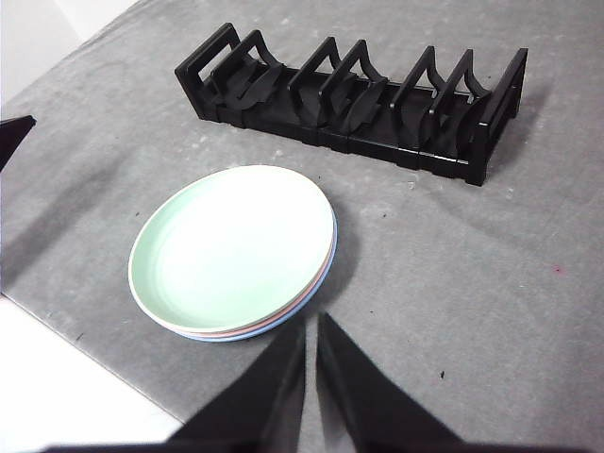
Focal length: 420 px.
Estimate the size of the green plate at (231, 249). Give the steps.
True span ≈ 20.2 cm
Opposite edges: (135, 298), (327, 201)
Span in pixels = √((327 - 135)² + (298 - 201)²) = 215 px
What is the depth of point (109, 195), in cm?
55.5
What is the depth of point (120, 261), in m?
0.479
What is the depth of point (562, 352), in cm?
31.7
